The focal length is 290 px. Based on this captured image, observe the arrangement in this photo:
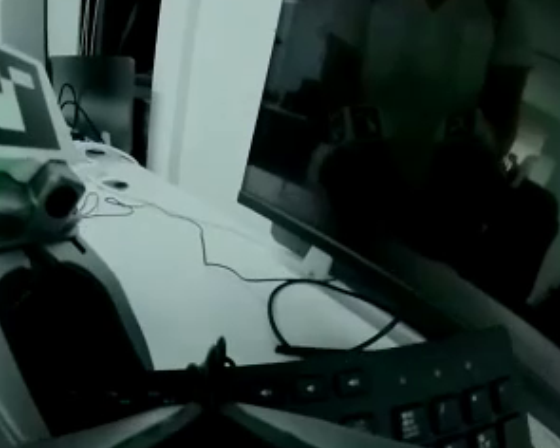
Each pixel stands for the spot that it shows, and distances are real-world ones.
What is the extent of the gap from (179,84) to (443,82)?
1.926 ft

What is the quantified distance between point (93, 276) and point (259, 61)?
53.6 cm

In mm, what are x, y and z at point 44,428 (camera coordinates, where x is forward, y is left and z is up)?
(62, 78, -70)

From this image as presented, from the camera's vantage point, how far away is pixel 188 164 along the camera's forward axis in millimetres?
704

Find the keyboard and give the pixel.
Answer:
(437, 403)

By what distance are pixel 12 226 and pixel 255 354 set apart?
26.0 cm

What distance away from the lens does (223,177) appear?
0.66 meters

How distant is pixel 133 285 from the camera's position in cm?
31.7

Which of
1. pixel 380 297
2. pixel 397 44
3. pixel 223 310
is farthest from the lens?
pixel 380 297

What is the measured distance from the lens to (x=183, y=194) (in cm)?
58.5

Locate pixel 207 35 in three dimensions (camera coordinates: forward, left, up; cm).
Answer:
(57.0, 13.8, 42.0)

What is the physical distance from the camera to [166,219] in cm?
48.0

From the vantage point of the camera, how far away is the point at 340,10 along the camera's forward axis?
0.24 metres

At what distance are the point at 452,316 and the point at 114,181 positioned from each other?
63.6cm

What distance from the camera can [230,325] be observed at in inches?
12.34

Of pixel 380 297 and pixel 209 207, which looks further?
pixel 209 207

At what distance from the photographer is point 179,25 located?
57.2 centimetres

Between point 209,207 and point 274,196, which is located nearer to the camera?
point 274,196
